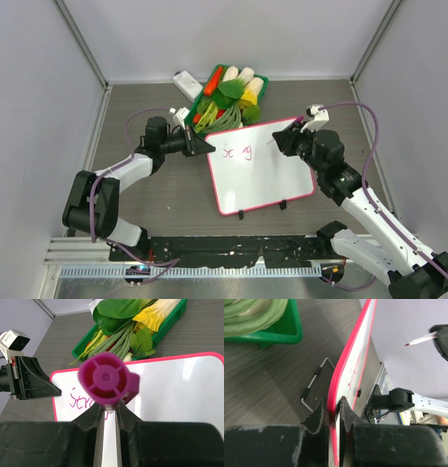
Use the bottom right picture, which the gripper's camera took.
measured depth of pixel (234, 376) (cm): 19.6
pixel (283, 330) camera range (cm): 23.6
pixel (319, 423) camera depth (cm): 7.9
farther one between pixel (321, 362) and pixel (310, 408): pixel (321, 362)
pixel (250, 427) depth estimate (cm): 3.4
